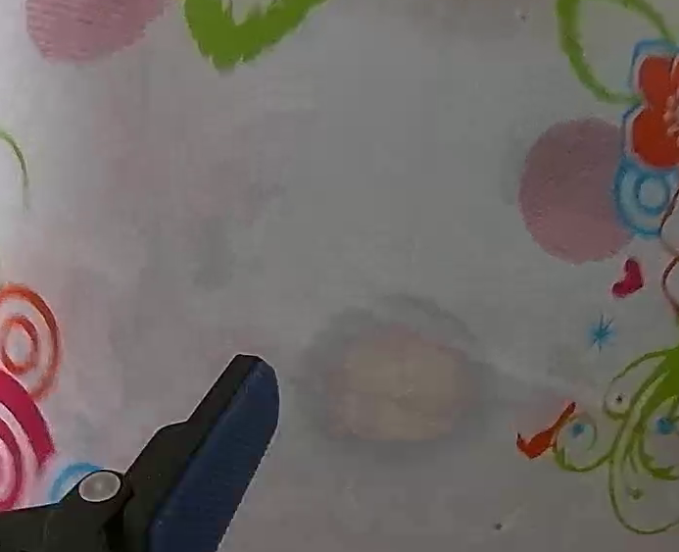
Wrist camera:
- flowered tablecloth (x, y): (385, 153)
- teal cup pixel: no teal cup in this image
